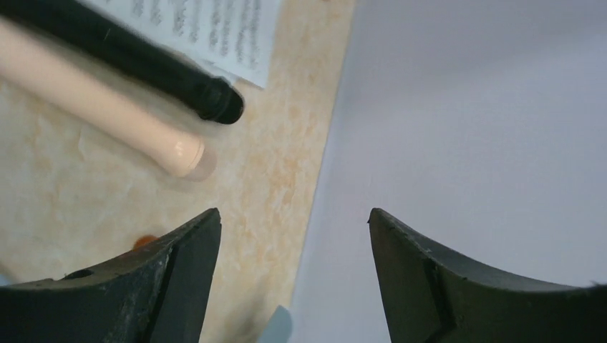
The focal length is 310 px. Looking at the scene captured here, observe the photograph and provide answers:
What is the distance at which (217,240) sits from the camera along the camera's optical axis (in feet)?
0.461

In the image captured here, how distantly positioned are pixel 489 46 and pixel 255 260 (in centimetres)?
50.7

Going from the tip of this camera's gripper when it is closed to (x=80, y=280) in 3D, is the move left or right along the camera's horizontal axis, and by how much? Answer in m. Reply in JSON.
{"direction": "left", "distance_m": 0.046}

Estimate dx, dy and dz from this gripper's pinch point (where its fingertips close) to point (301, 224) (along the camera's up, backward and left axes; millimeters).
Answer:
(-70, -403, 0)

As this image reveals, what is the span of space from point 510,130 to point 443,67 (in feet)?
0.508

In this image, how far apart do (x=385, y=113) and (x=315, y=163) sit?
0.533ft

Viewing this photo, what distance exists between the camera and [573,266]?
0.405 meters

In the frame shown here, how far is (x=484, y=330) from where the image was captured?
2.32 inches

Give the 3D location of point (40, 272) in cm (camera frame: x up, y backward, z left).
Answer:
(-8.0, -24.6, 21.2)

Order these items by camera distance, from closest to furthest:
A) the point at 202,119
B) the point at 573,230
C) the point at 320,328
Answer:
the point at 202,119, the point at 573,230, the point at 320,328

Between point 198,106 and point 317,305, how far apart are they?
44.1cm

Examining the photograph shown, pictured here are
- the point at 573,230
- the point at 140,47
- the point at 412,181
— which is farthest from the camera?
the point at 412,181

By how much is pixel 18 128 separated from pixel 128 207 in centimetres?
10.6

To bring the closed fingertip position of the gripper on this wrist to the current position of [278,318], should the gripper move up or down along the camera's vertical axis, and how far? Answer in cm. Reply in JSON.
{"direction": "down", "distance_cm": 17.8}

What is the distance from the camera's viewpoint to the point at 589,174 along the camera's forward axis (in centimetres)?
41.2

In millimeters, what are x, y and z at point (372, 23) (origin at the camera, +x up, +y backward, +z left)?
(304, -622, -139)

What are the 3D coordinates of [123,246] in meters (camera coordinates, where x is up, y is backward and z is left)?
(-0.071, -0.298, 0.175)

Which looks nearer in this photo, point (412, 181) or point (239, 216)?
point (239, 216)

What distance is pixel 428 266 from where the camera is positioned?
84 millimetres

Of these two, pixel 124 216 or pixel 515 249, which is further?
pixel 515 249

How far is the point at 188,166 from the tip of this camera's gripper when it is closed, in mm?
188

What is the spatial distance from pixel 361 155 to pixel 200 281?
50.1 centimetres

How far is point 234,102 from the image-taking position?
33.3cm

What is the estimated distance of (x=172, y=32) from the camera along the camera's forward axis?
310 millimetres

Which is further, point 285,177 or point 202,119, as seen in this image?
point 285,177

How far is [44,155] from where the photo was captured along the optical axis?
240mm

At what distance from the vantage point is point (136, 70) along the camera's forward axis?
259 millimetres
